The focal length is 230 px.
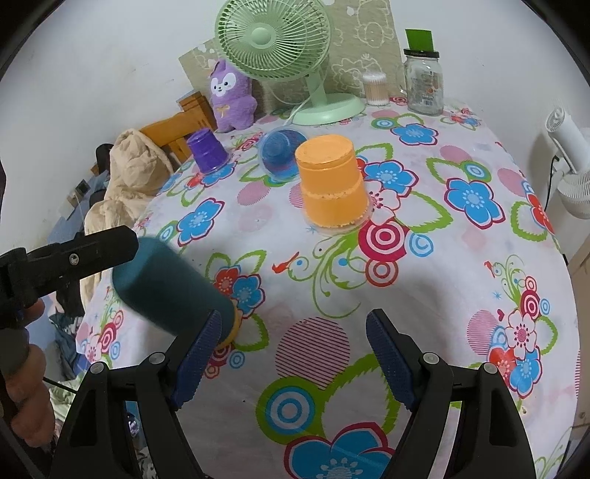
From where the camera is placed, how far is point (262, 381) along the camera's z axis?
159 mm

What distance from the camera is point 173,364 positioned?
68 mm

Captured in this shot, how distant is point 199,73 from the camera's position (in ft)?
1.568

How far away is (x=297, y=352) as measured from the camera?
0.167 meters

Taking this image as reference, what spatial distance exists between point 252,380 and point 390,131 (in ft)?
1.319

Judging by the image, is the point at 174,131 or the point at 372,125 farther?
the point at 174,131

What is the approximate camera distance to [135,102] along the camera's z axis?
563 millimetres

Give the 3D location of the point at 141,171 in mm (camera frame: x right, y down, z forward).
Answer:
(-514, -276, 611)

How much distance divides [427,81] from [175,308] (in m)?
0.509

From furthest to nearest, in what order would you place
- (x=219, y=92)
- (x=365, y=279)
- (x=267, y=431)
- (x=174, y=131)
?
(x=174, y=131) → (x=219, y=92) → (x=365, y=279) → (x=267, y=431)

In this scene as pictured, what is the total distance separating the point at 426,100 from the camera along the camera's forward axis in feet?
1.013

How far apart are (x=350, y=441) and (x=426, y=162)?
0.323 m

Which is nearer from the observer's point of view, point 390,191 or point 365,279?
point 365,279

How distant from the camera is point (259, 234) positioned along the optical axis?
0.259 m

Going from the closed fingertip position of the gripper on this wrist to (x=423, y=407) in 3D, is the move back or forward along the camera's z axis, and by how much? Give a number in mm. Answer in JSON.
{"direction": "back", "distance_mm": 82}

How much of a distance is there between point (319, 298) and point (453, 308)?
4.54 inches

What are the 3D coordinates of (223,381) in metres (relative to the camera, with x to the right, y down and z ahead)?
(-0.060, 0.111, 0.167)

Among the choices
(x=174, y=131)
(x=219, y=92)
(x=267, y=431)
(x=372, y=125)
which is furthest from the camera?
(x=174, y=131)

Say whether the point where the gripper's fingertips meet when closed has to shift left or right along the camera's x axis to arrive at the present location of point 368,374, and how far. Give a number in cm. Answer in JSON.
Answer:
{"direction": "right", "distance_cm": 5.4}

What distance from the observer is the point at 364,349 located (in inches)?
6.04

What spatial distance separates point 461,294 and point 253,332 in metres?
0.182

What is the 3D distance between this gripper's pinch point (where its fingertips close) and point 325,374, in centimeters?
6.3

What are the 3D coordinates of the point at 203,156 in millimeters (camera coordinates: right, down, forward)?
(-168, -181, 377)

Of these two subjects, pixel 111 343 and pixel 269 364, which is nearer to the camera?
pixel 269 364

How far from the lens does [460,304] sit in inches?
5.69

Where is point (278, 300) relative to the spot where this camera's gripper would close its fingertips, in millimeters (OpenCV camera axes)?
(-14, 6, 71)

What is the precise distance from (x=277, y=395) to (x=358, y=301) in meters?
0.100
